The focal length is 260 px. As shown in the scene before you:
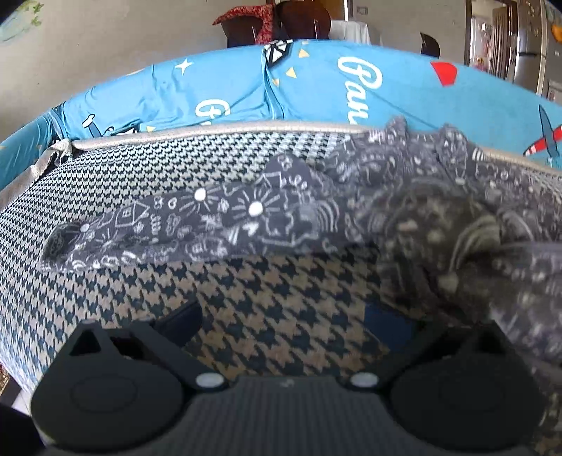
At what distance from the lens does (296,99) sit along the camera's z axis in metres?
0.430

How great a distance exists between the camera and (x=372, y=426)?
43 mm

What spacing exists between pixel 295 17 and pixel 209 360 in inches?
63.31

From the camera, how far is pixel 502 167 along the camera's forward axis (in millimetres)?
298

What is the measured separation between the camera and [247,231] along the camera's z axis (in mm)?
226

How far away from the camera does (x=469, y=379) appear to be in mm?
50

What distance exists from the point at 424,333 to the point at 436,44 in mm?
2802

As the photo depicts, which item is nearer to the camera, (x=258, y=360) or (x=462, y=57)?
(x=258, y=360)

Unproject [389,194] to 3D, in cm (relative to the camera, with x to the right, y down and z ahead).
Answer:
(7.8, -3.6, 18.7)

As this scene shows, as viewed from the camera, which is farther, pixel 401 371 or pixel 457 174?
pixel 457 174

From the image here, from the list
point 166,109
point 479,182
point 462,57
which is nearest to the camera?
point 479,182

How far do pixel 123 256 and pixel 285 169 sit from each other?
0.624ft

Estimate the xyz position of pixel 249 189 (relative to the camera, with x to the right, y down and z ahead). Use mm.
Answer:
(-41, -57, 279)

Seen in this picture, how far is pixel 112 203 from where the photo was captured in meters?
0.326

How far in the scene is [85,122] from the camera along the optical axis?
51.4 centimetres

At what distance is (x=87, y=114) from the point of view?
1.649 ft

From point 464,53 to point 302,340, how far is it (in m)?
4.313
